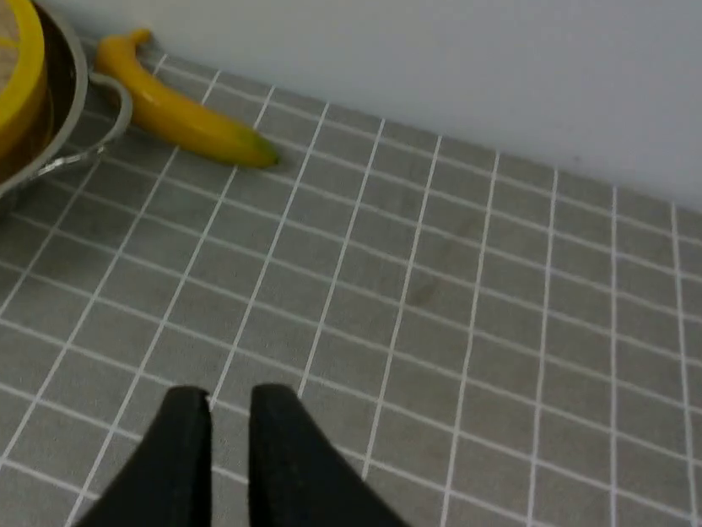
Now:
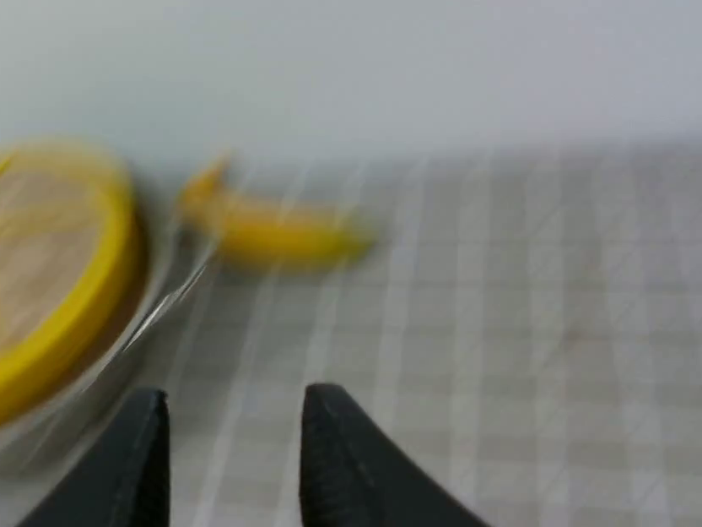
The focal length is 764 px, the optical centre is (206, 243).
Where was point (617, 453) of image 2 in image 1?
[421, 409]
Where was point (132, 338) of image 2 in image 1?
[27, 178]
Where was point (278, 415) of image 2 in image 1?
[144, 288]
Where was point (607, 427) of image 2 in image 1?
[421, 385]
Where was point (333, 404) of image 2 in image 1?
on the gripper
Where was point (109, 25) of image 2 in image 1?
out of view
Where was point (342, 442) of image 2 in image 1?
on the gripper
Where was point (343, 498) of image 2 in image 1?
on the gripper
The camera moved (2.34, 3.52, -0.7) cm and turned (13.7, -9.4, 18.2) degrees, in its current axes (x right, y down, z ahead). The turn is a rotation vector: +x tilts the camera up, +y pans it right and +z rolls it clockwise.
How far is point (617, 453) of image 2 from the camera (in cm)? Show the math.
In image 1: (421, 409)
Lens distortion: small
Without the rotation = (421, 409) rotated by (-13.7, 9.4, -18.2) degrees = (666, 520)
Disparity in y = 520 − 453 = 67 px
Pixels from centre = 520 − 243 = 277 px
Depth = (focal length × move down − pixels from centre × move ahead) / disparity = (764 × 3.52 − 277 × (-0.7)) / 67 = (2689.28 − (-193.9)) / 67 = 2883.18 / 67 = 43.0 cm
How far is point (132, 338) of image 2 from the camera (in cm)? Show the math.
In image 1: (27, 178)
Lens distortion: small
Without the rotation = (27, 178) rotated by (-13.7, 9.4, -18.2) degrees = (170, 398)
Disparity in y = 398 − 338 = 60 px
Pixels from centre = 398 − 243 = 155 px
Depth = (focal length × move down − pixels from centre × move ahead) / disparity = (764 × 3.52 − 155 × (-0.7)) / 60 = (2689.28 − (-108.5)) / 60 = 2797.78 / 60 = 46.6 cm
